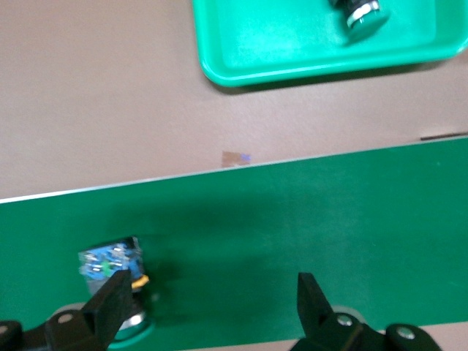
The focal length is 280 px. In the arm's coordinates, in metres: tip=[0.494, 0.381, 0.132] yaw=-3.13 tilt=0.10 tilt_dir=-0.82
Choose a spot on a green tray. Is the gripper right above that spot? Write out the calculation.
Green tray: at (254, 42)
Going straight down, the gripper lands at: (227, 247)
Error right in the image ≈ 0.025 m
Error up in the image ≈ 0.190 m
Image right, in the arm's axes = (cos(yaw), sin(yaw)) = (cos(-3.13), sin(-3.13)) = (-1.000, -0.012)
Image up, in the arm's axes = (-sin(yaw), cos(yaw)) = (0.012, -1.000)
Move = error right × image right + error up × image up = 0.025 × (-1.000, -0.012) + 0.190 × (0.012, -1.000) = (-0.023, -0.190) m
New position = tip + move = (0.494, 0.381) + (-0.023, -0.190) = (0.471, 0.191) m
Length of the move = √((-0.023)² + (-0.190)²) = 0.191 m
Lined up (within 0.02 m)? 0.191 ≥ 0.02, so no
